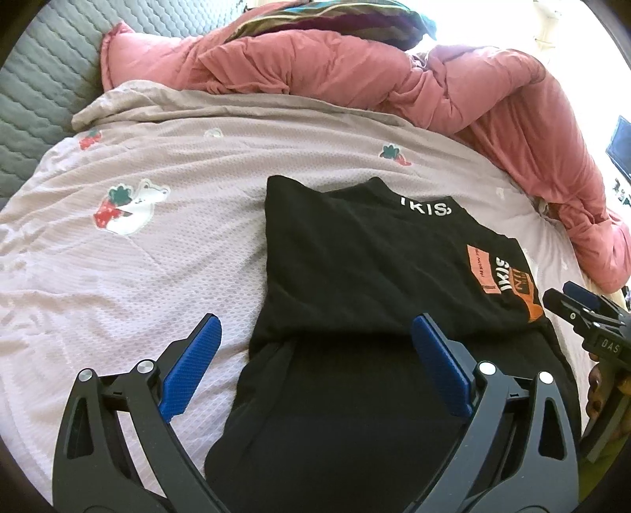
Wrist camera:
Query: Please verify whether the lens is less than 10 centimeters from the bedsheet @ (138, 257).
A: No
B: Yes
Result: A
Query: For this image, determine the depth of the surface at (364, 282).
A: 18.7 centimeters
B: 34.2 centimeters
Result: A
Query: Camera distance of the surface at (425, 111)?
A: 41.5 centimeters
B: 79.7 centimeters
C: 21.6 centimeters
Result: A
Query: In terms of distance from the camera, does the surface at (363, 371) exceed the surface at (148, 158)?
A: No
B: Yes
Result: A
